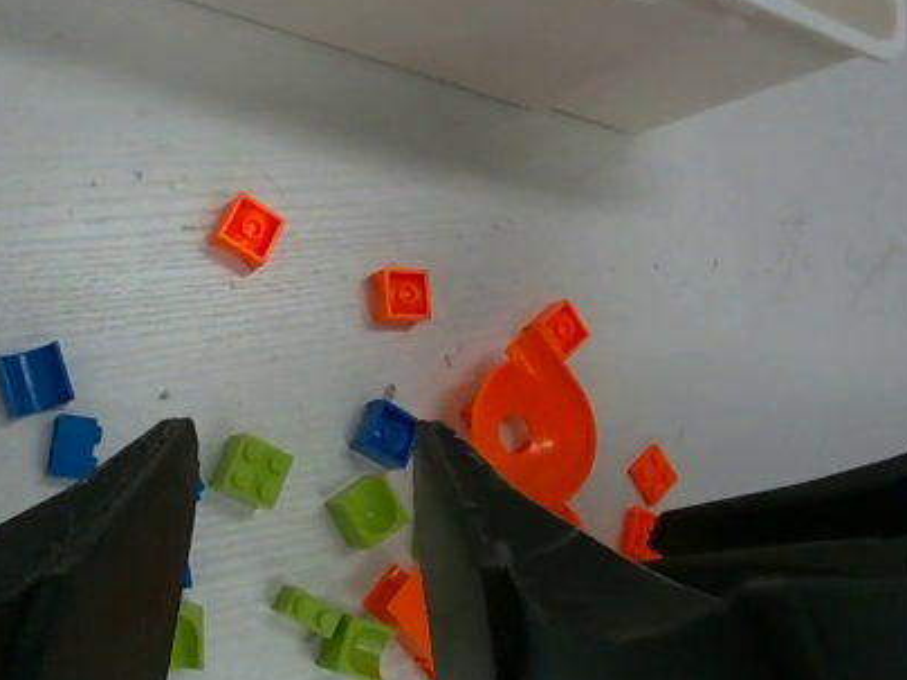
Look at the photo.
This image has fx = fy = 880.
Is the claw hovering to the right of the blue cube at <387, 429>? Reply YES or NO.
=> NO.
Answer right or left: which side of the gripper is the green brick at <252, 470> on in the image?
=> left
Is it true that advancing the gripper 10 centimeters would make its fingertips undershoot the blue cube at <387, 429>? Reply YES or NO.
=> NO.
Is advancing the gripper 6.1 centimeters too little to take its fingertips up to the green brick at <252, 470>? Reply YES or NO.
=> NO.
